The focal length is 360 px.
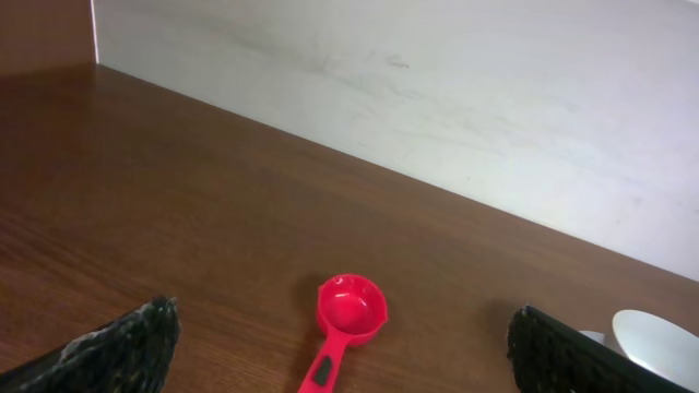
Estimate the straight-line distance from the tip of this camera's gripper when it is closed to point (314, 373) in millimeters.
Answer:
176

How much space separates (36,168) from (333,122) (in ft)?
1.318

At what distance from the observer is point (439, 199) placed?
1.933ft

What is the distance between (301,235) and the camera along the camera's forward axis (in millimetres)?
397

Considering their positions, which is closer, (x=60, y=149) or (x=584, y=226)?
(x=60, y=149)

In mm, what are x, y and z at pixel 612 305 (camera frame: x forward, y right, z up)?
(471, 352, -145)

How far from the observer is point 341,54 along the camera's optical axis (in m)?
0.562

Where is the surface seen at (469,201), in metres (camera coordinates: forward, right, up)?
(0.616, 0.206, -0.007)

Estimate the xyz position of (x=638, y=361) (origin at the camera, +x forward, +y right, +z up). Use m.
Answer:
(0.310, 0.254, -0.145)

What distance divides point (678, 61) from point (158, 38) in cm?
79.7

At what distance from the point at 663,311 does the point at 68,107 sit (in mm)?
877

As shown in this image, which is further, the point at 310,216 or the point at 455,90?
the point at 455,90

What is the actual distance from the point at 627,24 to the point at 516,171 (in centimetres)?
24.6

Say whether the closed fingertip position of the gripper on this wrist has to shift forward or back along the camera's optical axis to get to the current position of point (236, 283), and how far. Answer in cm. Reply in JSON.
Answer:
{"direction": "forward", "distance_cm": 21.6}

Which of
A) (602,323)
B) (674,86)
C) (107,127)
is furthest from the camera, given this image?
(674,86)

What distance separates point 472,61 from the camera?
53.2 cm

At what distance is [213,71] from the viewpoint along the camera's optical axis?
61.4 centimetres

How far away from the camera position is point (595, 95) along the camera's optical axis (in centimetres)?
52.2

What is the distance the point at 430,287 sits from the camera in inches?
15.26

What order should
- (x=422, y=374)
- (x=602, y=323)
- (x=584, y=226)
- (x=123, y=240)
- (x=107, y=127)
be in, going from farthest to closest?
(x=584, y=226), (x=107, y=127), (x=602, y=323), (x=123, y=240), (x=422, y=374)

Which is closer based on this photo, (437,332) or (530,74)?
(437,332)

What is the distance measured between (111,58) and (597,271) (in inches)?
35.41

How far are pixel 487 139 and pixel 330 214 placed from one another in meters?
0.305

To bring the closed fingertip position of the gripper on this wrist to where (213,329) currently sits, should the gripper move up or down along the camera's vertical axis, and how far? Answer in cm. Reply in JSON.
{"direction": "down", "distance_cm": 6.6}

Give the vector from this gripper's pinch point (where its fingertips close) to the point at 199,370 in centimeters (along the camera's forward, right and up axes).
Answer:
(14.3, -10.1, -8.4)

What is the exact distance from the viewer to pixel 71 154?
394 millimetres

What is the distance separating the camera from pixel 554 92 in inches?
20.89
